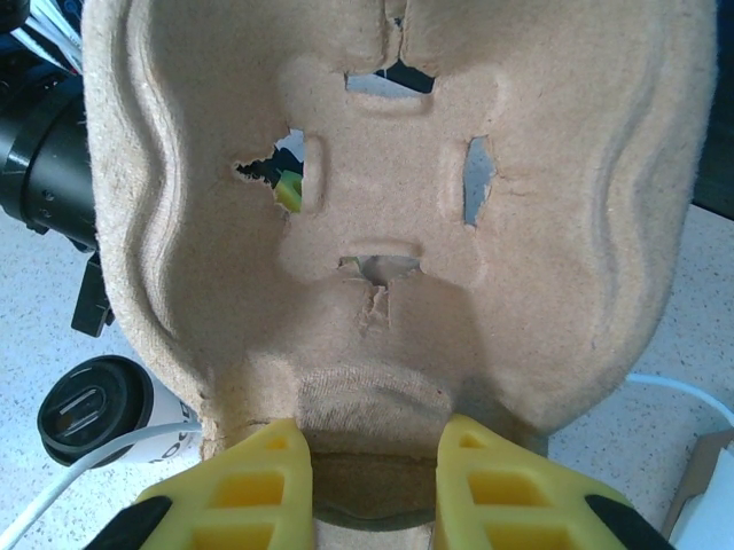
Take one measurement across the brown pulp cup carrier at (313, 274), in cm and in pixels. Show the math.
Real size ≈ 10.6 cm
Endpoints: (103, 274), (672, 274)
Size in the image = 672 - 103 = 569 px
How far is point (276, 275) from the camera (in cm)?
11.3
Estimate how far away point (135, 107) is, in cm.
7.9
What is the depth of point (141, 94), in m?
0.079
